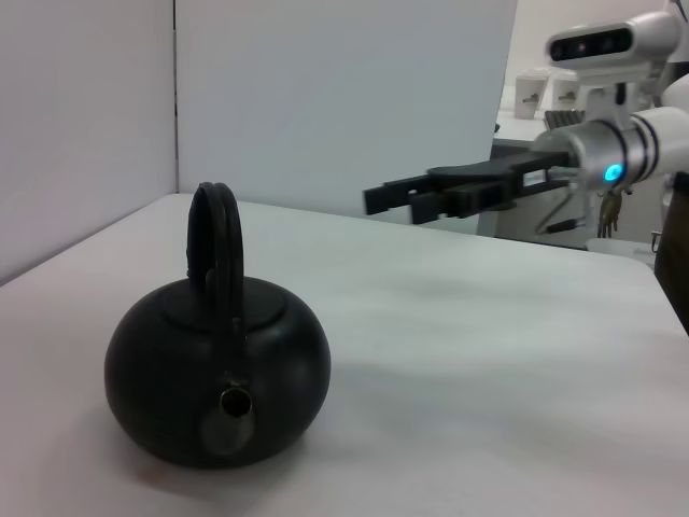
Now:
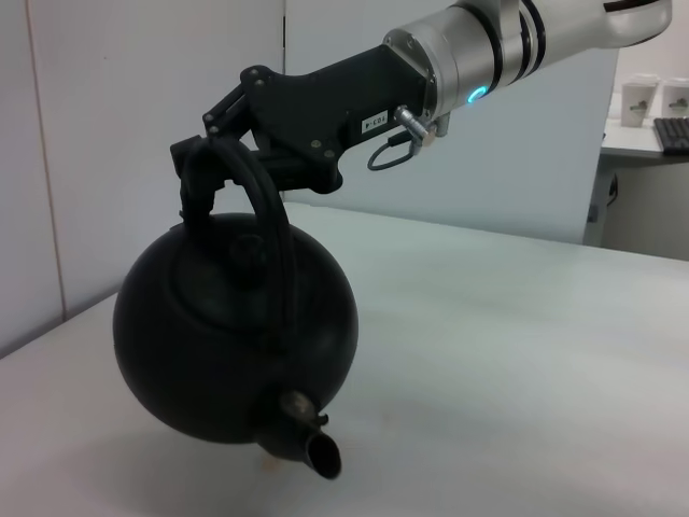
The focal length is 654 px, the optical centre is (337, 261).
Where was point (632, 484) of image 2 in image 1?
[526, 474]
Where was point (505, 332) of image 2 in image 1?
[404, 325]
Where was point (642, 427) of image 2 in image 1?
[534, 415]
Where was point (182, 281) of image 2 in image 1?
moved
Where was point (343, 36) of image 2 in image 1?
[238, 20]
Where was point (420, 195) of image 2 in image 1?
[321, 186]
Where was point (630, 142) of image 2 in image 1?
[522, 134]
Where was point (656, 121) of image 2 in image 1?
[546, 113]
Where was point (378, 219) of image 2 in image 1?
[279, 211]
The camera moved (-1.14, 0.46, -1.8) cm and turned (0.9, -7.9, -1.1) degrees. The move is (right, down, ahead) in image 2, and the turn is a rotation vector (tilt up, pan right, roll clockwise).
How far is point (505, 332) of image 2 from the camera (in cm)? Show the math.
Same point in image 1: (404, 325)
Lens distortion: small
Corrected for the turn = (404, 325) rotated by (-0.9, 7.9, 1.1) degrees = (496, 339)
Shift in x = 496 - 505 = -9 px, too small to triangulate
Depth by eye ≈ 56.6 cm
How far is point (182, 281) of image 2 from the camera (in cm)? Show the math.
Same point in image 1: it moved, so can't triangulate
Depth by eye ≈ 32.3 cm
